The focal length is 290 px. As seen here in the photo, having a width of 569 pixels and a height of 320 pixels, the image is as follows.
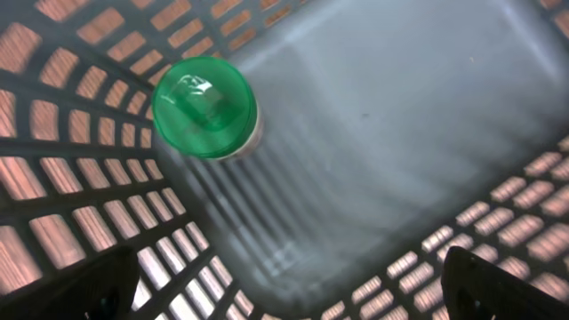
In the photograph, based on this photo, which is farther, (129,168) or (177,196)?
(177,196)

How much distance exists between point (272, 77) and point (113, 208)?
0.17 m

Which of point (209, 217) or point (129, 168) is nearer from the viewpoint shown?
point (129, 168)

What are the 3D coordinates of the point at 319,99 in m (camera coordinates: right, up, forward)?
(0.032, 0.057, 0.269)

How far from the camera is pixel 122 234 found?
0.18m

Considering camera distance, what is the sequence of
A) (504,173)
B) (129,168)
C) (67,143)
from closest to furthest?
1. (67,143)
2. (129,168)
3. (504,173)

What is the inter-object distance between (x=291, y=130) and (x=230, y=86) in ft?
0.31

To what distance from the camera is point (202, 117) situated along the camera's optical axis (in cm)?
18.5

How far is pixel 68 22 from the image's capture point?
15.1 cm

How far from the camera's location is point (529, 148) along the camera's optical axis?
0.864 feet

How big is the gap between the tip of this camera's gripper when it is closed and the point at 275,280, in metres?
0.19

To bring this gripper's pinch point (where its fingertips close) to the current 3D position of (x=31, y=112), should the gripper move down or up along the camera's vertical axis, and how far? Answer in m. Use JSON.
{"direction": "up", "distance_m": 0.061}

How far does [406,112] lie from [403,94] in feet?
0.06

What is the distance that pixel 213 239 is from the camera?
0.27 metres

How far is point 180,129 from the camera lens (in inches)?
7.34

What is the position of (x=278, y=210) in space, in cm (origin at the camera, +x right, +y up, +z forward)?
(-0.6, -4.6, 26.9)

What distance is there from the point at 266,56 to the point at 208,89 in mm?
103

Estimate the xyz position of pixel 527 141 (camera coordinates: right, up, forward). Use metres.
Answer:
(0.223, 0.017, 0.264)

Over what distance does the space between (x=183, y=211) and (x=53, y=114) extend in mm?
128

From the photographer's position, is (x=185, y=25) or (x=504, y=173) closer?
(x=185, y=25)

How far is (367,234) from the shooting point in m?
0.27

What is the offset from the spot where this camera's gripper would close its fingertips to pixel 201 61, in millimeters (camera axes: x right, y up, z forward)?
(-54, 98, 92)

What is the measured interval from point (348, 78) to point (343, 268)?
176mm

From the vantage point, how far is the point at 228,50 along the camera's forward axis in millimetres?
248

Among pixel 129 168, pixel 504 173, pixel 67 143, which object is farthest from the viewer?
pixel 504 173

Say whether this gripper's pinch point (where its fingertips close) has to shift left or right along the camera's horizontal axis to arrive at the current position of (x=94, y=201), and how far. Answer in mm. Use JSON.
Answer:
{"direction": "left", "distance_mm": 121}

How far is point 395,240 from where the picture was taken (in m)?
0.26
